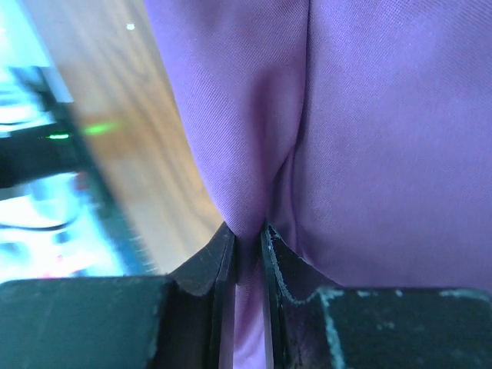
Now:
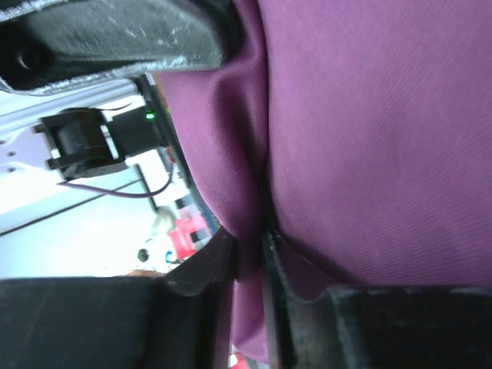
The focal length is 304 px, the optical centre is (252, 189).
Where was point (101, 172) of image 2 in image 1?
out of view
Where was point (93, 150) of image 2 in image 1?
out of view
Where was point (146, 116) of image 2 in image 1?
[50, 137]
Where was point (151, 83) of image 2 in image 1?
[63, 100]
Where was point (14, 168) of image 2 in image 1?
out of view
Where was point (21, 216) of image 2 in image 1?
out of view
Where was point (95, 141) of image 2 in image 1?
out of view
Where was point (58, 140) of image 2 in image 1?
out of view
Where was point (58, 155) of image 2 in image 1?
out of view
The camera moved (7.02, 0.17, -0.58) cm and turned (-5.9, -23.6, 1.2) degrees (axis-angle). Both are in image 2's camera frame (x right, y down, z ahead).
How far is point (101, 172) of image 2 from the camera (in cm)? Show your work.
Same point in image 1: out of view, so can't triangulate
Estimated depth ≈ 40.8 cm
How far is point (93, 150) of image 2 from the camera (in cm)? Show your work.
Same point in image 1: out of view, so can't triangulate
Estimated depth ≈ 37.9 cm
